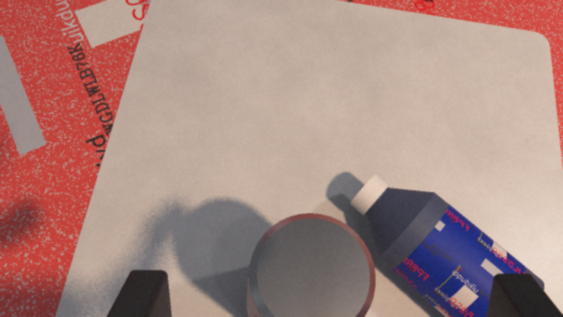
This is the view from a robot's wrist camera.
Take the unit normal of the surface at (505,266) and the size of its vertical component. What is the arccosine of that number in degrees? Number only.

20

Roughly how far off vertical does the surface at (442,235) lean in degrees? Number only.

85

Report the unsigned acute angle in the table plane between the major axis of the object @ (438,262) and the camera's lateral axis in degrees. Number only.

42

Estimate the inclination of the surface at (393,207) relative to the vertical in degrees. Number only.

53

